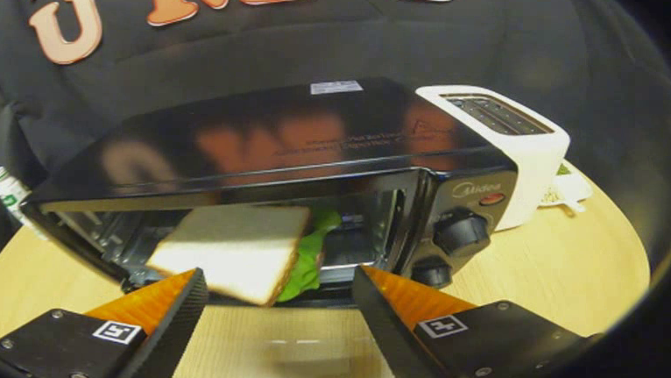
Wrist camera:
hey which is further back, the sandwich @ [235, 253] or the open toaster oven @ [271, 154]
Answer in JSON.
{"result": "sandwich"}
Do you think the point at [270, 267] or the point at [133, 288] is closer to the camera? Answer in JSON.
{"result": "point at [270, 267]"}
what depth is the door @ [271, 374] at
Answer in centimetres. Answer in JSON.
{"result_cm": 20.7}
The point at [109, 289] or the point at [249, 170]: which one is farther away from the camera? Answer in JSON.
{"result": "point at [109, 289]"}
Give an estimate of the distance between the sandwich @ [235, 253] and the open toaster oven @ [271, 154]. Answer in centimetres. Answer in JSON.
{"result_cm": 9.7}
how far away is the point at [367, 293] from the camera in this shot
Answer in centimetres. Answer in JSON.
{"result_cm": 13.5}
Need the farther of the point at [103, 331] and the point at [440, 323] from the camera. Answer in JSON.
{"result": "point at [440, 323]"}
